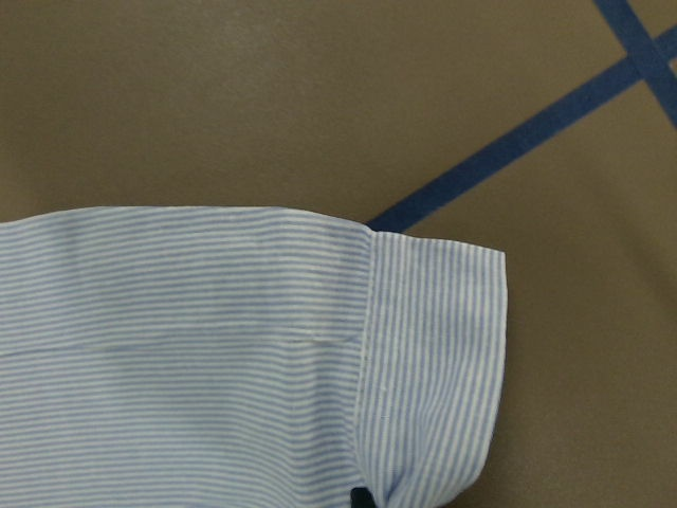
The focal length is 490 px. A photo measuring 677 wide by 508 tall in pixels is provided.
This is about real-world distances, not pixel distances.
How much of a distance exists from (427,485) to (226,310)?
3.56 inches

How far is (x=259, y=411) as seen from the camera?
17.4 cm

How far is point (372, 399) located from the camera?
6.66 inches

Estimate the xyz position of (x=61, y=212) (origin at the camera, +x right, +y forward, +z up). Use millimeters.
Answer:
(-106, 186, 15)

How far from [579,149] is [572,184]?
0.01 meters

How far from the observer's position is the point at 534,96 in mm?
178

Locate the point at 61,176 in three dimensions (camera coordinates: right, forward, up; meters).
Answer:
(-0.107, 0.189, 0.029)

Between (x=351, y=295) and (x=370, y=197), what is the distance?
3.7 cm

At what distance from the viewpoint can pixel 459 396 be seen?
0.17 meters

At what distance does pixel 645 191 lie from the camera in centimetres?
17.5

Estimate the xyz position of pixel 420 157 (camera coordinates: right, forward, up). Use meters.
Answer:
(0.030, 0.180, 0.035)

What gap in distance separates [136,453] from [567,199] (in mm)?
184

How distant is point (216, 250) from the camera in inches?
7.06

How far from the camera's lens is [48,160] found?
189mm

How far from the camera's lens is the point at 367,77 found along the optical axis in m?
0.18

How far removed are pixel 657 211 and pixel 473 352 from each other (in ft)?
0.28

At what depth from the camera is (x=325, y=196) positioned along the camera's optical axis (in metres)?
0.18

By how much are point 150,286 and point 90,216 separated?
3.6cm
